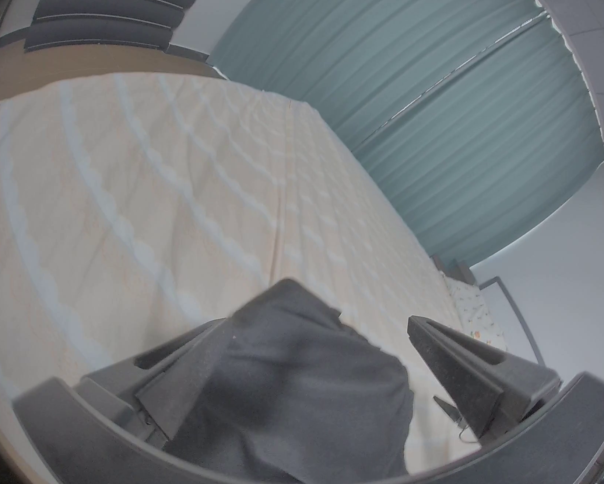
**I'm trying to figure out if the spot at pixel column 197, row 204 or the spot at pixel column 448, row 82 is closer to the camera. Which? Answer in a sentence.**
Comparing how far the spot at pixel column 197, row 204 and the spot at pixel column 448, row 82 are from the camera, the nearer is the spot at pixel column 197, row 204.

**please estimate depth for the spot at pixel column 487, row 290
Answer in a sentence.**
The picture puts the spot at pixel column 487, row 290 at a depth of 118.0 centimeters.

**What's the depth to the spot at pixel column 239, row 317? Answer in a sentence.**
Relative to the camera, the spot at pixel column 239, row 317 sits at a depth of 14.7 centimeters.

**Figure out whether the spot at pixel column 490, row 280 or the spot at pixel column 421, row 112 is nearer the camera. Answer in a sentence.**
Weighing the spot at pixel column 421, row 112 against the spot at pixel column 490, row 280 for camera distance, the nearer is the spot at pixel column 421, row 112.

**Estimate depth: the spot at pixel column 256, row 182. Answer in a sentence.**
The camera sees the spot at pixel column 256, row 182 at a depth of 27.4 centimeters.

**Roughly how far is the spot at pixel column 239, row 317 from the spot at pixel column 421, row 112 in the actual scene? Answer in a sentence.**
From the spot at pixel column 239, row 317 to the spot at pixel column 421, row 112 it is 162.3 centimeters.

